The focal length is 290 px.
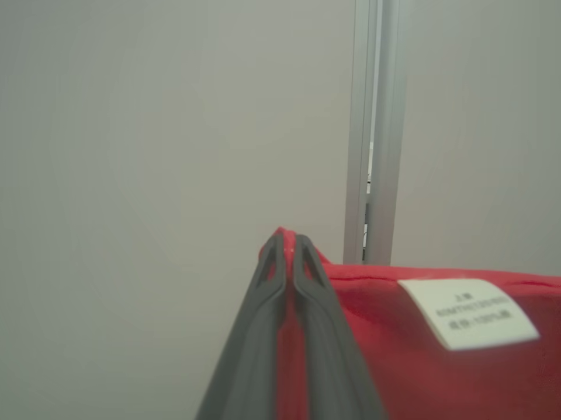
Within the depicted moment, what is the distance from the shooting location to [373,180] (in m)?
0.407

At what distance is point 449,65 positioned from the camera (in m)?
0.373

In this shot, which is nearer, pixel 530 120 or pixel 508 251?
pixel 530 120

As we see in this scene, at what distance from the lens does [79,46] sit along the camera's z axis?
330 millimetres

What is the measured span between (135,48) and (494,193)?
0.526 m

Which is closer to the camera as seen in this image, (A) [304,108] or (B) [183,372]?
(A) [304,108]

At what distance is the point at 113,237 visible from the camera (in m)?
0.372

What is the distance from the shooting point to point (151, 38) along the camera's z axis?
1.105 ft

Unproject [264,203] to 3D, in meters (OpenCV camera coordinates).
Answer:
(-0.021, -0.008, 0.386)

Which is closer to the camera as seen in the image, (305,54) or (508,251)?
(305,54)

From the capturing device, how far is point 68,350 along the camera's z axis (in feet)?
1.282

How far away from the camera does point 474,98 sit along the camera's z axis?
15.11 inches

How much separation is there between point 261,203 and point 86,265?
0.794 feet

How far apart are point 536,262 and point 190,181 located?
56.3cm

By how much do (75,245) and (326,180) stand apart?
0.338m

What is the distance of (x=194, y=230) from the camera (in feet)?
1.253

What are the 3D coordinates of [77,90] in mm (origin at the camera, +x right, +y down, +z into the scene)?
(-235, -139, 339)

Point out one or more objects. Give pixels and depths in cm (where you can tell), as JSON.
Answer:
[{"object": "metal post", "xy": [386, 136], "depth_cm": 39.7}, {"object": "white care label", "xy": [469, 313]}, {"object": "red garment", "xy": [503, 373]}]
